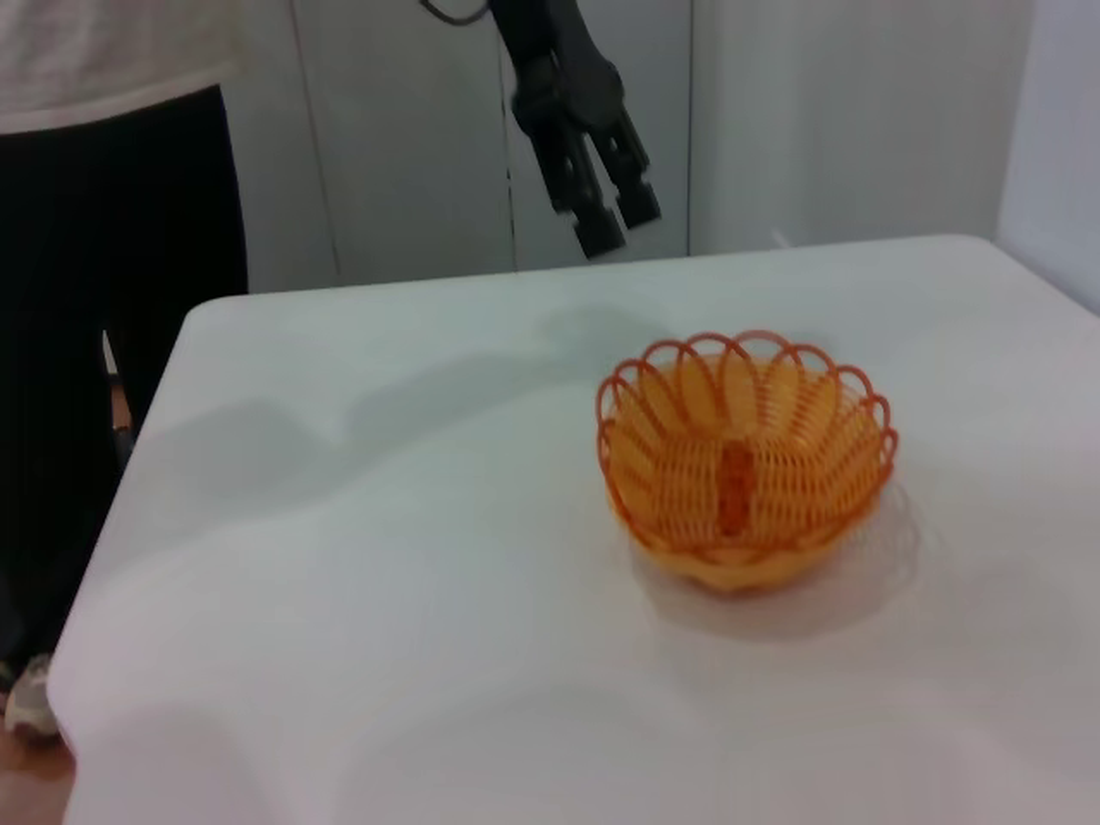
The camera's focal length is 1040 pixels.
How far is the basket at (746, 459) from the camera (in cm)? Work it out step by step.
True span ~ 13.9 cm
Edge pixels: (602, 467), (892, 456)
Apparent span = sqrt((892 - 602)**2 + (467 - 456)**2) = 290 px
Distance from the camera = focal length * true span / apparent span = 1040 * 13.9 / 290 = 49.8 cm
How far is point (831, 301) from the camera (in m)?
0.736
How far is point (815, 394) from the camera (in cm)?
55.0
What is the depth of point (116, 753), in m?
0.390
